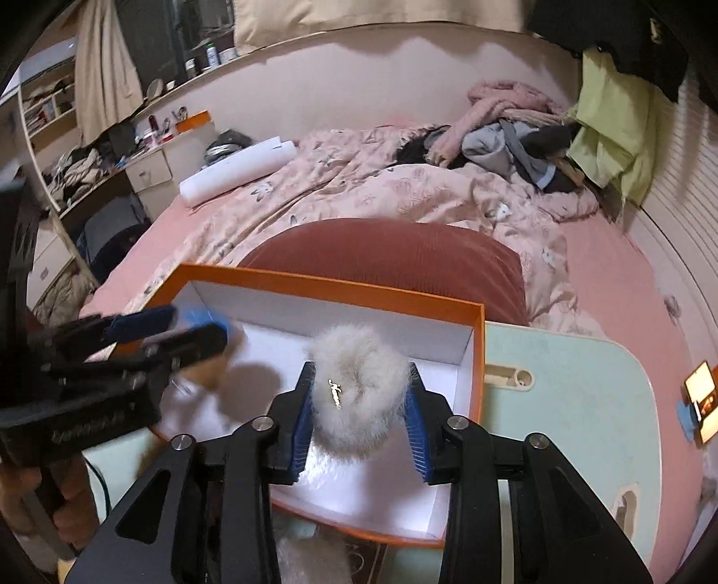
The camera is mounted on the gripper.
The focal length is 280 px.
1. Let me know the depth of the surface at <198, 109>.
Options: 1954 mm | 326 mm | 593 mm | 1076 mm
1076 mm
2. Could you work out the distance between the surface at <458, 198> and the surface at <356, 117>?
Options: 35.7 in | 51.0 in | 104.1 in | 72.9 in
35.7 in
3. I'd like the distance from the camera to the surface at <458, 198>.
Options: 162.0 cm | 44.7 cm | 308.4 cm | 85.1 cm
44.7 cm
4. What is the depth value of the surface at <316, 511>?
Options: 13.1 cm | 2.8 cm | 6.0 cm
13.1 cm
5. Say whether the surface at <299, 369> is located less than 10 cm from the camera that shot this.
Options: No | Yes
No
